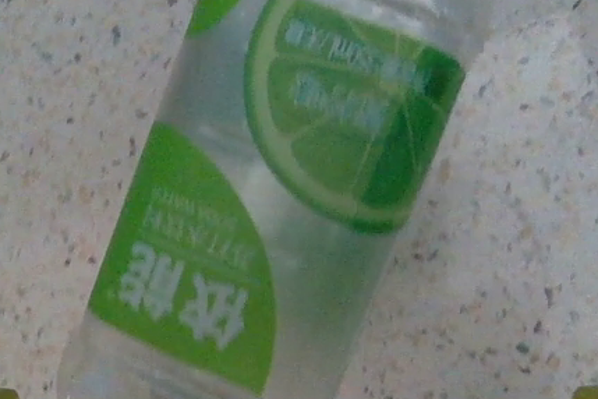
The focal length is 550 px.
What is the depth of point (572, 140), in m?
0.141
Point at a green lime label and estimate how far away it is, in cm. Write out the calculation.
Pixel: (349, 96)
Endpoints: (245, 80), (434, 152)
Span in the image = √((434 - 245)² + (152 - 80)²) = 202 px
Real span ≈ 3.8 cm
Distance = focal length · real span / span in the image = 550 · 3.8 / 202 = 10.3 cm
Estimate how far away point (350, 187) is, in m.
0.098
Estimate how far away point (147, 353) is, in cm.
10.6
